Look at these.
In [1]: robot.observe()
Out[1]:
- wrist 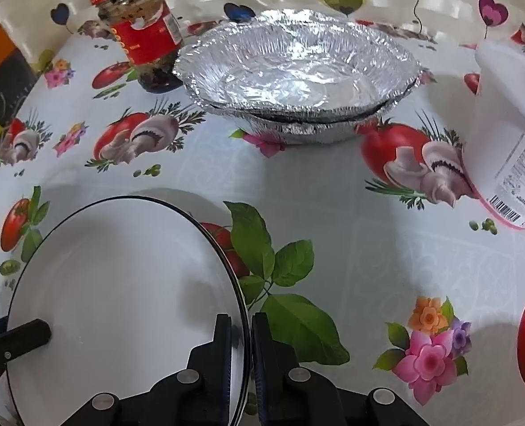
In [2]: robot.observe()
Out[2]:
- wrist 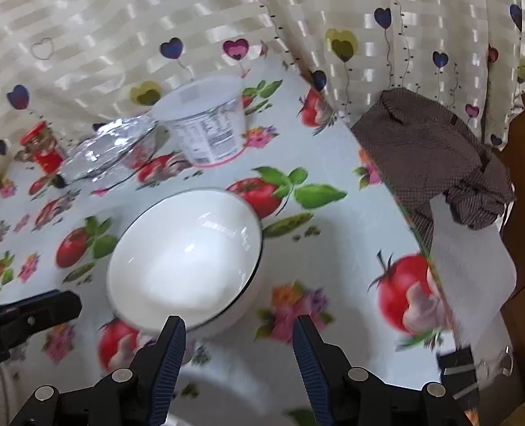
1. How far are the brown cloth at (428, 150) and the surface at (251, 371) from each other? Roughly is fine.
about 50 cm
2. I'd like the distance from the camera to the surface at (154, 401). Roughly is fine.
about 6 cm
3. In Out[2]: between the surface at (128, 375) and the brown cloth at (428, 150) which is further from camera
the brown cloth at (428, 150)
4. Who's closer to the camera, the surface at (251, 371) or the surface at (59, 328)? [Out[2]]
the surface at (251, 371)
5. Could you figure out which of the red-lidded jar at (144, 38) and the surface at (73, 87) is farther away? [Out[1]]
the surface at (73, 87)
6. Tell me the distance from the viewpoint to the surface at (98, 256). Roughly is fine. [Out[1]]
about 15 cm
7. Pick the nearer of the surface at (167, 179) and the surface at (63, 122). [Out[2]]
the surface at (167, 179)
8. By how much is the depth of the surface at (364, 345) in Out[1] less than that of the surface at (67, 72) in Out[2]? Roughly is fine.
28 cm
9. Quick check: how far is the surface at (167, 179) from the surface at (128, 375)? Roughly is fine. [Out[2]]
about 31 cm
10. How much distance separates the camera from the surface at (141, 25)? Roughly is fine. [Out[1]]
about 19 cm
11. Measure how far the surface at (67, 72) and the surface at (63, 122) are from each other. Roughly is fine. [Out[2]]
about 13 cm
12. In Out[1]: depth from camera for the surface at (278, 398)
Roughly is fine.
about 6 cm
